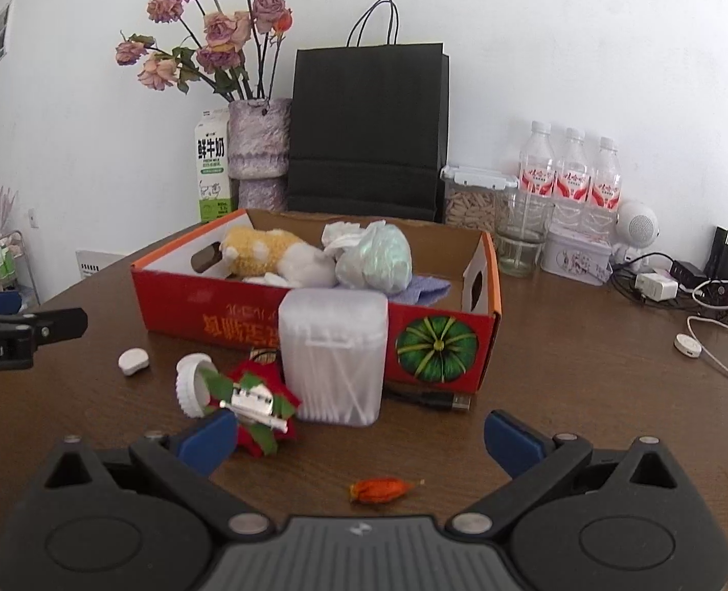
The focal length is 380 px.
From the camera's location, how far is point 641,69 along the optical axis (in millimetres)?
448

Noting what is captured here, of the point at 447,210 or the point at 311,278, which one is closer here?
the point at 311,278

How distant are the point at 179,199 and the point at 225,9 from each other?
49.2cm

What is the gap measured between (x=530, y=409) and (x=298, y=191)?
20.49 inches

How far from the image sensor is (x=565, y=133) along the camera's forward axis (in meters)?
0.539

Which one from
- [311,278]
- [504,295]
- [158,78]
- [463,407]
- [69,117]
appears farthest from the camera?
[69,117]

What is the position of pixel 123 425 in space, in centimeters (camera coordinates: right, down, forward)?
(-18.0, 9.4, 23.0)

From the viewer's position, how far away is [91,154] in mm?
914

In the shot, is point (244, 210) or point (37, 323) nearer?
point (37, 323)

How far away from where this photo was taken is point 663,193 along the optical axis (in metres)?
0.521

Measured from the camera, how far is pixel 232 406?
0.709ft

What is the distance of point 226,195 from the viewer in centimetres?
71.1

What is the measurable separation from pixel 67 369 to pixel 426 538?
0.381m

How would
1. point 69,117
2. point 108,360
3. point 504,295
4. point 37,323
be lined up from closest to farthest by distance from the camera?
point 37,323
point 108,360
point 504,295
point 69,117

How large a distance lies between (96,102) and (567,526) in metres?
1.319

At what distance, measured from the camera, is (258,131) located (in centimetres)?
60.5

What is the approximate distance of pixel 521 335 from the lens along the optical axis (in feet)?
1.202

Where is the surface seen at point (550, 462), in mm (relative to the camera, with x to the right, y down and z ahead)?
(42, 37, 72)

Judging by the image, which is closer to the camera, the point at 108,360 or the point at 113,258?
the point at 108,360

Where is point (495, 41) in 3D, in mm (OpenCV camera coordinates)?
(227, -448, 527)

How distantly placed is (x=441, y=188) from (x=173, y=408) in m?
0.492

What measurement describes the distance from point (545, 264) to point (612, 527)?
0.550 metres

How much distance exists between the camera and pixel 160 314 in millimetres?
332
